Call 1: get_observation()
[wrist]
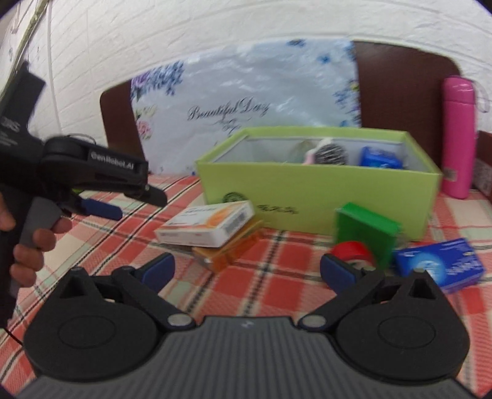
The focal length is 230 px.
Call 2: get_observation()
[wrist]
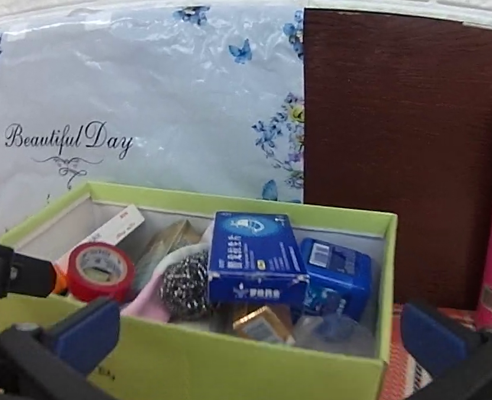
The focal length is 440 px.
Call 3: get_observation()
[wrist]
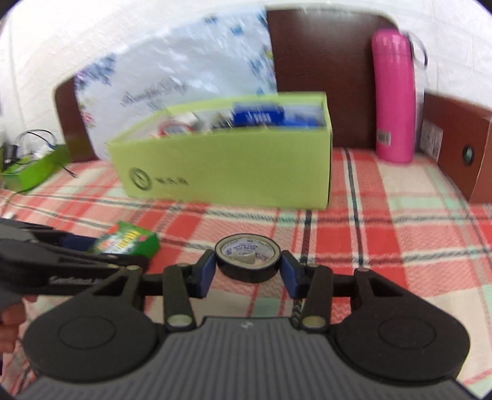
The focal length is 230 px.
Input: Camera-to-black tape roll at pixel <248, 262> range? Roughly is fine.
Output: 13 cm.
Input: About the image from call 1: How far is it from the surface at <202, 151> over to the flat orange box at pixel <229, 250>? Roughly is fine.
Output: 30 cm.
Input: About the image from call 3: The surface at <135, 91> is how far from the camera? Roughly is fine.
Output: 40 cm.
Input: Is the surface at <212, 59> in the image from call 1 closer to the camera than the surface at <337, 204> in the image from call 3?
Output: No.
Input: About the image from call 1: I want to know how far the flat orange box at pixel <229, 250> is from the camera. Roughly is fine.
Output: 23 cm.
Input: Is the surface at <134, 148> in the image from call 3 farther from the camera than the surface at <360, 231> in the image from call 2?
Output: No.
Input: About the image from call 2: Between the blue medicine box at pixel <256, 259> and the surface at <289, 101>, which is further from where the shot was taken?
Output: The surface at <289, 101>.
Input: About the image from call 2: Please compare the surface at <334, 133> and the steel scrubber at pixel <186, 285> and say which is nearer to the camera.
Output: The steel scrubber at pixel <186, 285>.
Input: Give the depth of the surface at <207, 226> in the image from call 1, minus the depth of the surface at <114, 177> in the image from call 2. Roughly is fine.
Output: -19 cm.
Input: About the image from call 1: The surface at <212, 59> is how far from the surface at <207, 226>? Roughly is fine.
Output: 33 cm.
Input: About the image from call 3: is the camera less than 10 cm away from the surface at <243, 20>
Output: No.
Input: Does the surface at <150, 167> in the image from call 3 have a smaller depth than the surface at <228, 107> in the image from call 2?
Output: Yes.
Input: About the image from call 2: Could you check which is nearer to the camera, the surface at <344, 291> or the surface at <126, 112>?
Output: The surface at <344, 291>.
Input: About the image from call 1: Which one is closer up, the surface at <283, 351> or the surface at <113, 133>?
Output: The surface at <283, 351>.
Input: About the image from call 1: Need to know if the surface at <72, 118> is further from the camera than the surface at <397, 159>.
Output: Yes.
